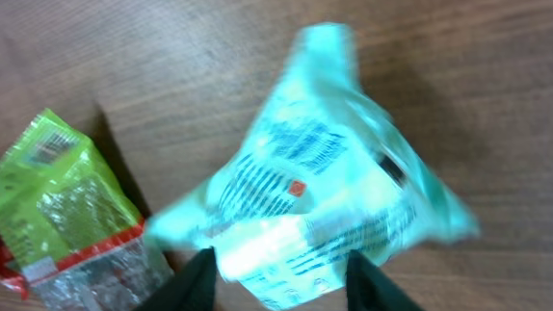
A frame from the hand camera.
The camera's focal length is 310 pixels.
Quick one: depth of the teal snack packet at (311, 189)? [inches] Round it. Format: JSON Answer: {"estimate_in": 4}
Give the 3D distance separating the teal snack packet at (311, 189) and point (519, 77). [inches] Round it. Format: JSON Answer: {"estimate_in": 3}
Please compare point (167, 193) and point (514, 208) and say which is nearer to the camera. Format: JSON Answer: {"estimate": "point (514, 208)"}
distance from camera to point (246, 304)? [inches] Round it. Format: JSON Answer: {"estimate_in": 7}
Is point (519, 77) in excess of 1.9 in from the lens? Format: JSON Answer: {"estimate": true}
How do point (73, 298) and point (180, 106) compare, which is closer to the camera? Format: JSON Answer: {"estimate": "point (180, 106)"}
